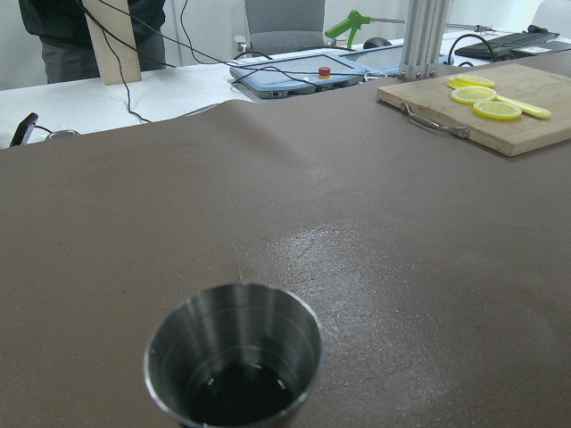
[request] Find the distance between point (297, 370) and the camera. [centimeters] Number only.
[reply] 13.2
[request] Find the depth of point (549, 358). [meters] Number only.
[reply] 0.244
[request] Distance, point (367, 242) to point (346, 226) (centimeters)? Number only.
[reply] 2.6
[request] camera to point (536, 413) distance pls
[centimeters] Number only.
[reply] 21.5
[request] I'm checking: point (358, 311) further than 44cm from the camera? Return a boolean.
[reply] False
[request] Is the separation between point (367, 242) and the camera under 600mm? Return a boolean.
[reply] True
